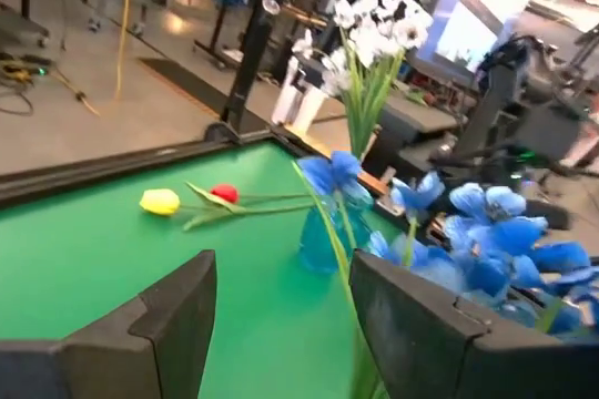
Prompt: If someone looked at this image through the back of the sheet, on which side of the yellow bud would they see the blue vase, left or right?
A: left
B: right
Response: A

Prompt: A list of the two items meant to run from left to right was accidentally written right to left. Which item heads that mistaken list, the white flower at pixel x=345, y=18 or the yellow bud?
A: the yellow bud
B: the white flower
Response: B

Prompt: To bring the blue vase within the gripper's grasp, should the gripper travel toward the camera image's right side?
A: yes
B: no
Response: A

Prompt: After a quarter turn clockwise of the image, which of the blue vase or the white flower at pixel x=345, y=18 lies closer to the left edge?
A: the white flower
B: the blue vase
Response: B

